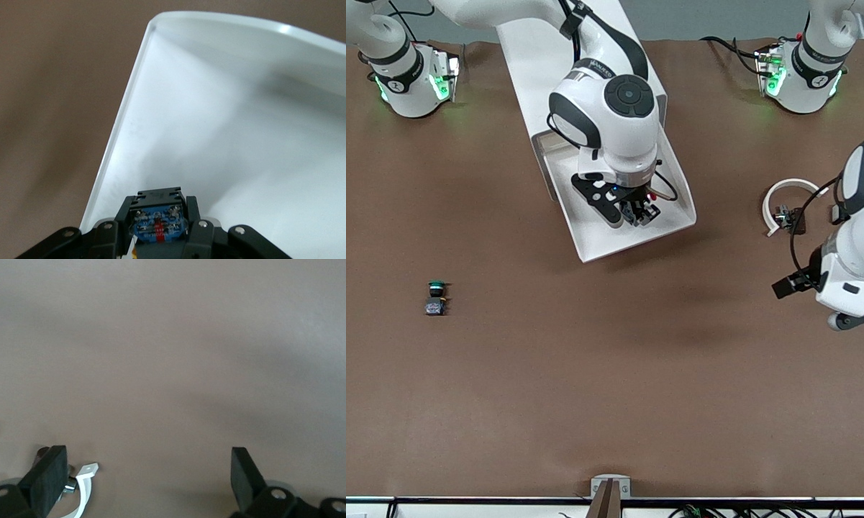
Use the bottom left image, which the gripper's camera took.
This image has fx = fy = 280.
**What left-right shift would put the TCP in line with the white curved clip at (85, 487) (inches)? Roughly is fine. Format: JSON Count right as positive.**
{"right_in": -4}

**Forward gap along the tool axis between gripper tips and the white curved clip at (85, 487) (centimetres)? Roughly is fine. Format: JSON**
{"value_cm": 23}

